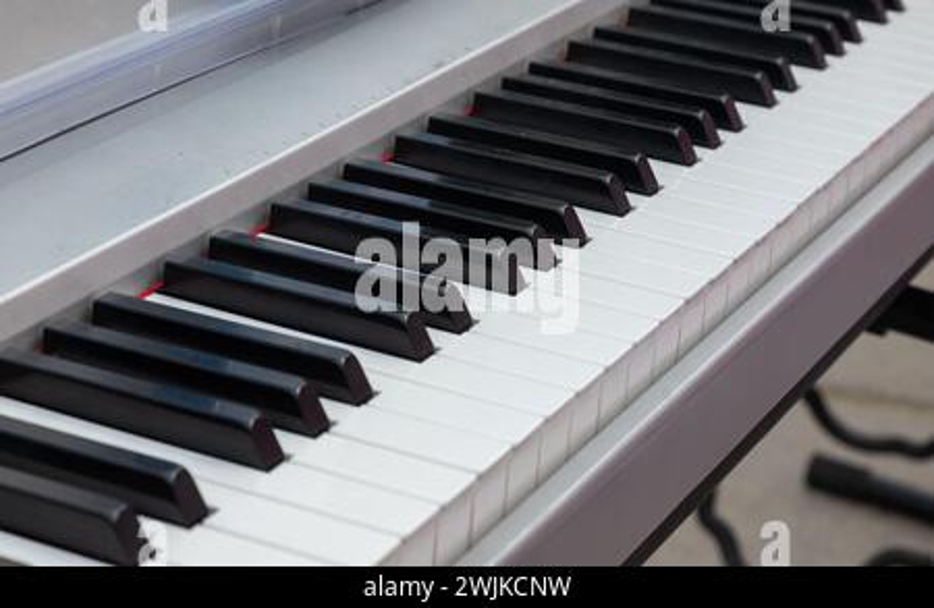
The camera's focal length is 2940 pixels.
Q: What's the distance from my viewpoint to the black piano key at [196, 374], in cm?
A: 84.5 cm
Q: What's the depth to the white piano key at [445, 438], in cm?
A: 83.1 cm
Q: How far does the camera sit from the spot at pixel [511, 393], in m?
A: 0.861 m
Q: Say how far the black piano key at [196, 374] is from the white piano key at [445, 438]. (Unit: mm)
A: 75 mm
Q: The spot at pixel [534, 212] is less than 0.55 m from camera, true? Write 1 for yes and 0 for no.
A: 0
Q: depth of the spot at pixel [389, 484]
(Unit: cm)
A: 80.3 cm
